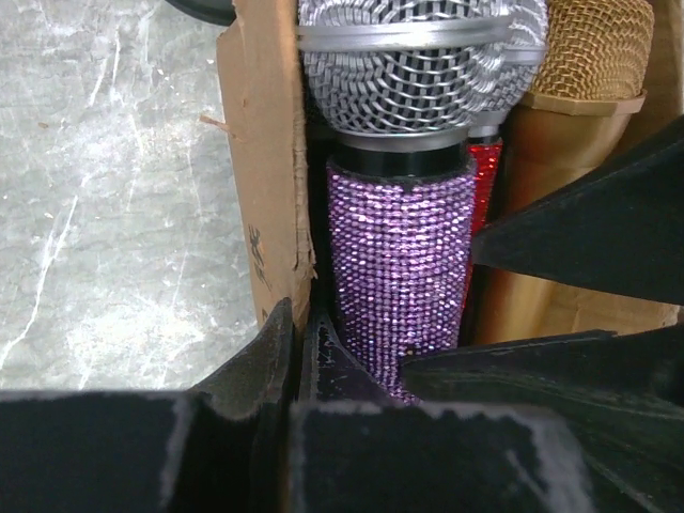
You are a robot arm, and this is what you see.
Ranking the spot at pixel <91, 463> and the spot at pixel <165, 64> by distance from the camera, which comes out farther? spot at pixel <165, 64>
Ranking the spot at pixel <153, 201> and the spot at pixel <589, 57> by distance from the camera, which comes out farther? spot at pixel <153, 201>
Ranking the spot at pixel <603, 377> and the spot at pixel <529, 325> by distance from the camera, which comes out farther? spot at pixel <529, 325>
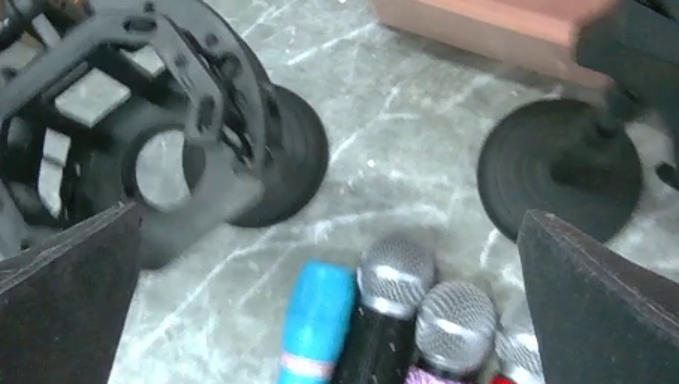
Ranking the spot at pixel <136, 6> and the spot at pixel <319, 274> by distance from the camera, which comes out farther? spot at pixel <319, 274>
